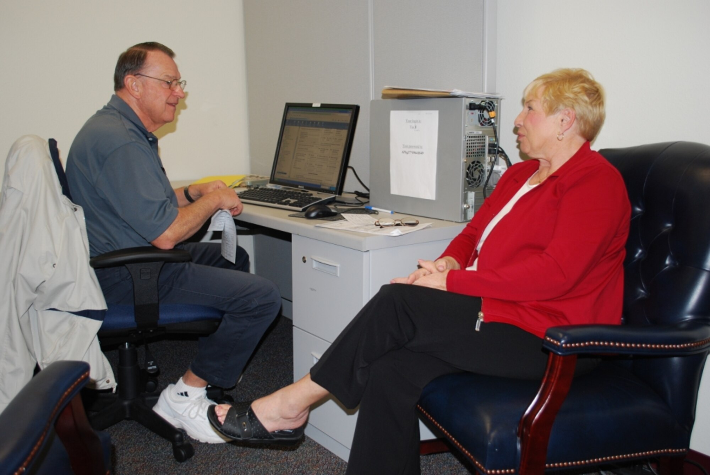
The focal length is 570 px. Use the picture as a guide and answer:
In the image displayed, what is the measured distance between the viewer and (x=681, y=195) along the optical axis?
4.50 feet

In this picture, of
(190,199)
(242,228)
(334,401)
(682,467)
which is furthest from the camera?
(242,228)

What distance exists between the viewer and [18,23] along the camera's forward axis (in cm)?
244

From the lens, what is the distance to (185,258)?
1.72 metres

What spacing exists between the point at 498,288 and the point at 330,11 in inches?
61.4

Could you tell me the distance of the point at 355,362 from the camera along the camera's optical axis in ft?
4.69

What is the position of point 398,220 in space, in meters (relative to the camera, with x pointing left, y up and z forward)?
(-0.14, 0.05, 1.81)

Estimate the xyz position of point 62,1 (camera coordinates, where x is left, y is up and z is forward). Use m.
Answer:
(1.28, 1.03, 2.51)

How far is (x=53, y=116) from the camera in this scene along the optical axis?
2.57 meters

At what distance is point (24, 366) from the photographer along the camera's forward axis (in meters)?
1.59

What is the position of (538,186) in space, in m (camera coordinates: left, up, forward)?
(-0.48, 0.13, 1.51)

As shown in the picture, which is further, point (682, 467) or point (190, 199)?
point (190, 199)

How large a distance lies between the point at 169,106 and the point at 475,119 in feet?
3.57

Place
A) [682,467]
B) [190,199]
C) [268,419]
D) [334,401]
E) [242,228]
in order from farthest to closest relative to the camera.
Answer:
[242,228] > [190,199] > [334,401] > [268,419] > [682,467]

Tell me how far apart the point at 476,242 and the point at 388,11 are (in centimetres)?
100

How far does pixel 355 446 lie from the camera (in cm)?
138

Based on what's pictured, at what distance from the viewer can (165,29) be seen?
2766 millimetres

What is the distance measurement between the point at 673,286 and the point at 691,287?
42 millimetres

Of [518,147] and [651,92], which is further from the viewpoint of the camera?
[518,147]

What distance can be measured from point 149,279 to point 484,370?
1.00 metres

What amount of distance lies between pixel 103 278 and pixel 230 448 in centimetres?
68

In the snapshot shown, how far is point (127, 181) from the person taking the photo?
1.71 metres

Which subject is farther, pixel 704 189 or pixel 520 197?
pixel 520 197
